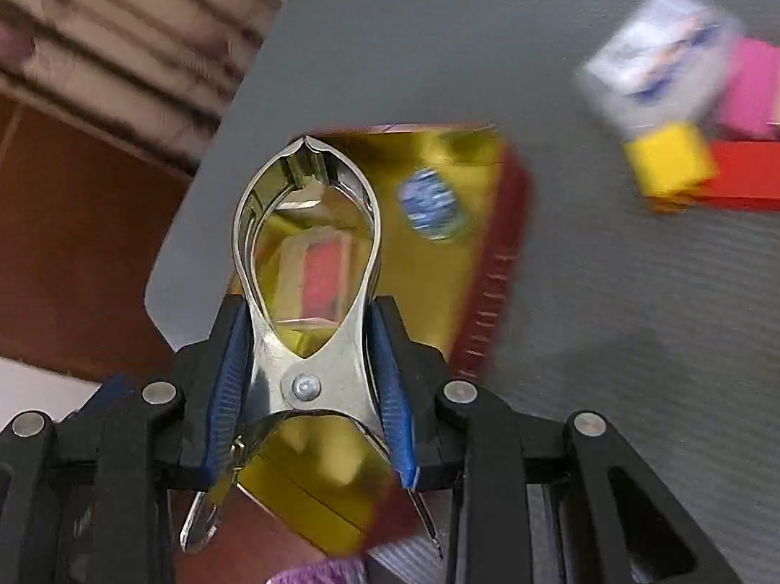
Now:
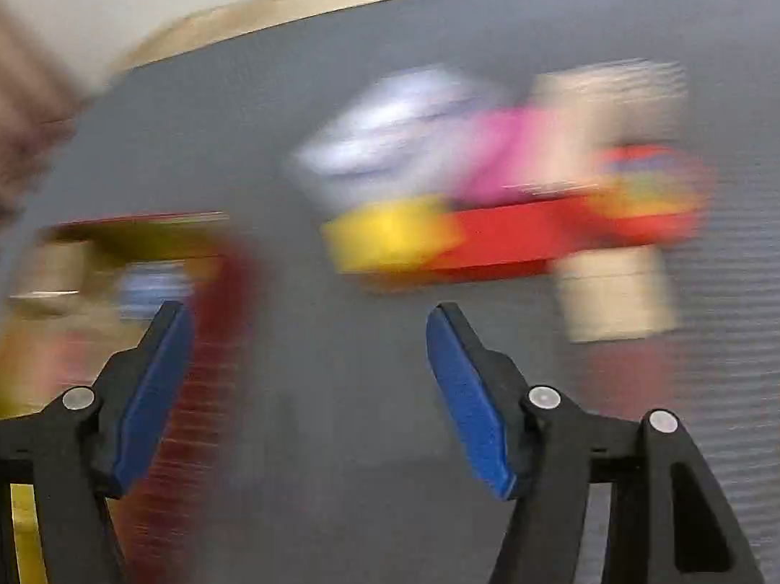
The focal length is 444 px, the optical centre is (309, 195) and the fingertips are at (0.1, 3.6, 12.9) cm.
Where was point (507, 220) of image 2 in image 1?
[771, 157]
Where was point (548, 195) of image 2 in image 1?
out of view
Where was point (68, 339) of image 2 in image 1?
[330, 249]
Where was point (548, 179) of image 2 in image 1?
out of view
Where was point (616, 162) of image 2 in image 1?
out of view
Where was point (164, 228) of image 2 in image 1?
[438, 138]
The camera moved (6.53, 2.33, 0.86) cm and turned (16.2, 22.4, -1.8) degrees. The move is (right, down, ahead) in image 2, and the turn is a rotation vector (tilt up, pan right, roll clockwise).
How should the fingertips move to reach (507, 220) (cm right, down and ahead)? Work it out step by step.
In image 1: (771, 157)
Lens distortion: too large to triangulate
Estimated depth ≈ 18.8 cm
Right of the camera ≈ 9.0 cm
Down from the camera ≈ 1.2 cm
From the fingertips = (right, down, depth) - fingertips = (9.0, 1.2, 18.8) - (0.1, 3.6, 12.9) = (8.9, -2.4, 5.9) cm
Is that point where the fingertips would close? no
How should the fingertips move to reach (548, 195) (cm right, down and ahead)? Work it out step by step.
In image 1: out of view, so can't triangulate
Estimated depth ≈ 18.8 cm
Right of the camera ≈ 11.3 cm
Down from the camera ≈ 0.0 cm
From the fingertips = (right, down, depth) - fingertips = (11.3, 0.0, 18.8) - (0.1, 3.6, 12.9) = (11.2, -3.6, 5.9) cm
Is that point where the fingertips would close? no
